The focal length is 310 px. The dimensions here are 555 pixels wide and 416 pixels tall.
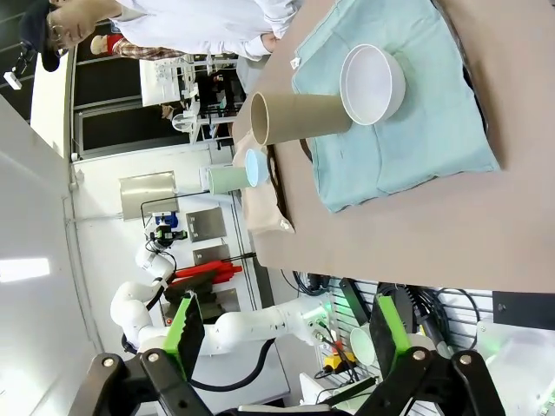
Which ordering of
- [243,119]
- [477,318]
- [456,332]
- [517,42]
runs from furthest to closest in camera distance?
1. [243,119]
2. [456,332]
3. [477,318]
4. [517,42]

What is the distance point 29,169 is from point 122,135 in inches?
69.83

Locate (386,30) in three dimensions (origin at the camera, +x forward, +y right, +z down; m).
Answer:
(0.394, 0.159, -0.262)

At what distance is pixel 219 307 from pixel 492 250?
450.3cm

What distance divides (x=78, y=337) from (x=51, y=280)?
2.815 ft

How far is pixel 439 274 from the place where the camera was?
402 millimetres

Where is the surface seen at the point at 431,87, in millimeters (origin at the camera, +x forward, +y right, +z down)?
(347, 195, -154)

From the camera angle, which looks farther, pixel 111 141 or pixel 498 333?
pixel 111 141

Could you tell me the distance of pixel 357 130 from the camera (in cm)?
51.3

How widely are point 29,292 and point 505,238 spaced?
3546 millimetres

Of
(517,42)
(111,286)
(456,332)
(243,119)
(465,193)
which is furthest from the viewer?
(111,286)

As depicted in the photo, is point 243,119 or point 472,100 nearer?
point 472,100

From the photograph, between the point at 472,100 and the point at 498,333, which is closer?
the point at 472,100

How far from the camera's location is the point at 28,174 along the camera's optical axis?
8.965 feet

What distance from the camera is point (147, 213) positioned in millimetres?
4354

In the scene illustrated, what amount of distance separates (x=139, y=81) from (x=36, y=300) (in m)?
3.634

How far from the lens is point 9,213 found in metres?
2.270

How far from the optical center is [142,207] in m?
4.347

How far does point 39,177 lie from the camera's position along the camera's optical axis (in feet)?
9.899

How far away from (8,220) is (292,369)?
3.957m

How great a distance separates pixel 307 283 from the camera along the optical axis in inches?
43.67

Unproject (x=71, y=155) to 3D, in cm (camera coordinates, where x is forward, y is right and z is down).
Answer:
(407.9, -316.1, -82.8)

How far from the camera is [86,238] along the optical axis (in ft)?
13.215
